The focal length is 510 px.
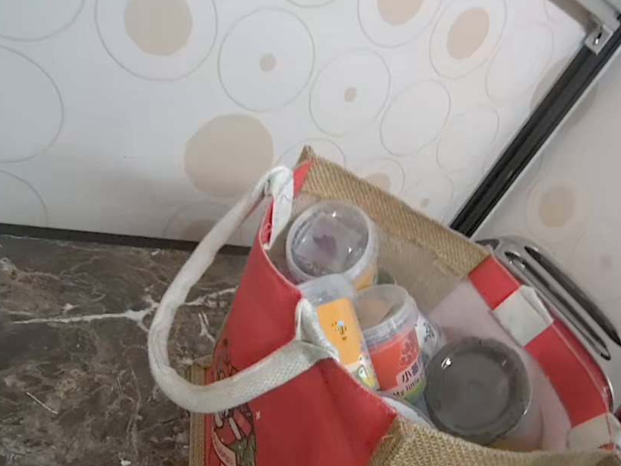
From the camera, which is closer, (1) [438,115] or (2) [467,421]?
(2) [467,421]

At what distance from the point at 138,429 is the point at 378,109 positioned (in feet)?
1.469

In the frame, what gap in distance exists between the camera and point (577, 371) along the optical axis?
377mm

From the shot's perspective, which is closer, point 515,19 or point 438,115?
point 515,19

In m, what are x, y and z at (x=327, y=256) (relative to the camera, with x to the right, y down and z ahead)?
(0.014, 0.018, 0.375)

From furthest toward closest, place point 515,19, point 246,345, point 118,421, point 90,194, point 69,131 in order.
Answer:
point 515,19 > point 90,194 > point 69,131 > point 118,421 > point 246,345

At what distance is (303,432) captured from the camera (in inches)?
10.65

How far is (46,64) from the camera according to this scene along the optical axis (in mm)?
496

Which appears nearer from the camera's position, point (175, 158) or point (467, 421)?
point (467, 421)

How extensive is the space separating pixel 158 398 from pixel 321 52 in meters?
0.375

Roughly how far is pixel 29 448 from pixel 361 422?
0.285 metres

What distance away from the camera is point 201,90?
56.4 centimetres

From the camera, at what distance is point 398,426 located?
0.671 feet

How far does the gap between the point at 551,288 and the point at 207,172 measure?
412 millimetres

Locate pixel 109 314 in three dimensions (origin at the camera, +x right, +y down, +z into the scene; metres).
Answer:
(-0.189, 0.076, 0.502)

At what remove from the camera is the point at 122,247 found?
0.578 m

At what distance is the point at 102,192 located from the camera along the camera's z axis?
1.933 feet

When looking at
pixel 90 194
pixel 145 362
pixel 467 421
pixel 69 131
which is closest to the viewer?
pixel 467 421

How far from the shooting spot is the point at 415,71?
65.0cm

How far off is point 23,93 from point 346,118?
0.335 meters

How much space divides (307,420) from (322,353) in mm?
56

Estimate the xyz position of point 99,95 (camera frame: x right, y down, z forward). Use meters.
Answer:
(-0.195, -0.115, 0.528)

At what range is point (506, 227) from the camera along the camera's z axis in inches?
32.27
